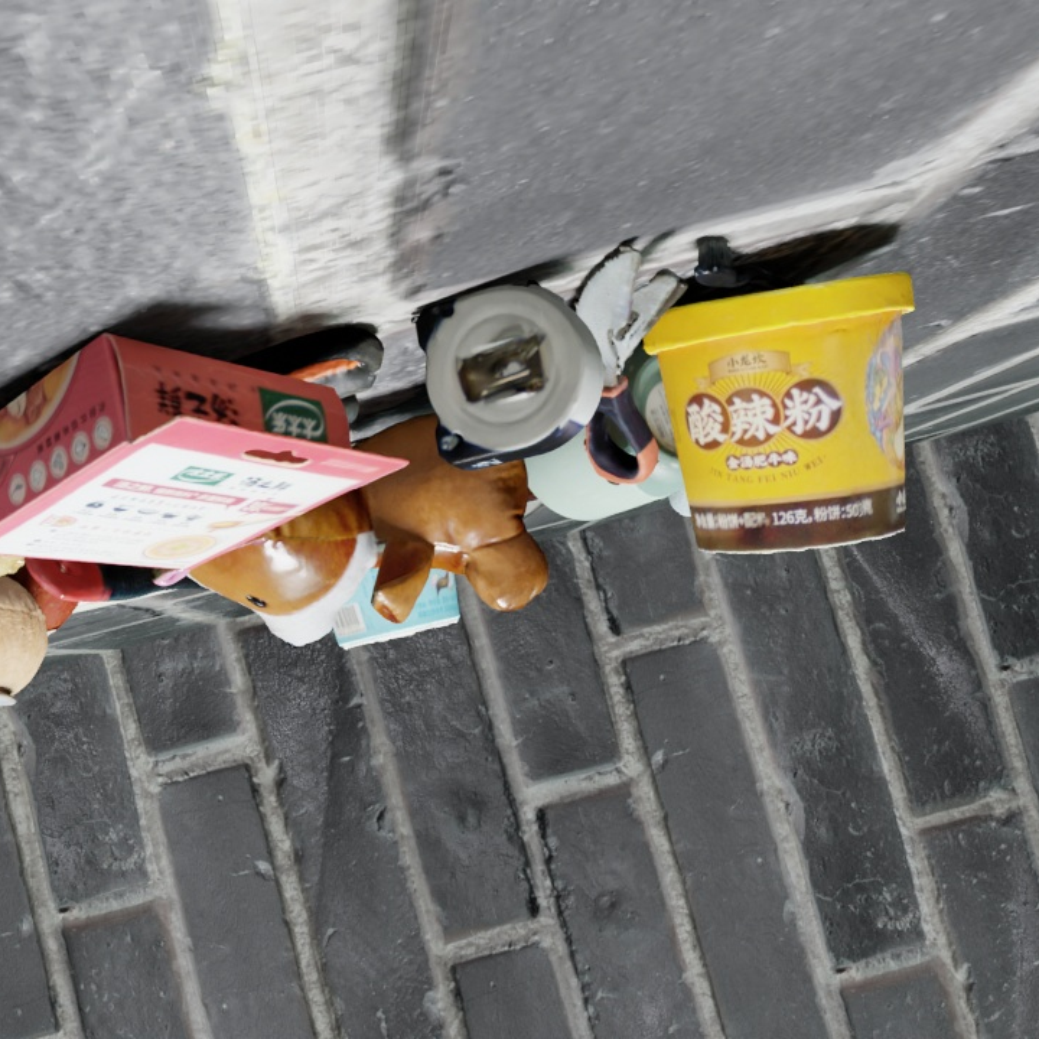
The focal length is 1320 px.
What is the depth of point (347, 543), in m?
0.619
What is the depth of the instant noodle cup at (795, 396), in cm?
61.1
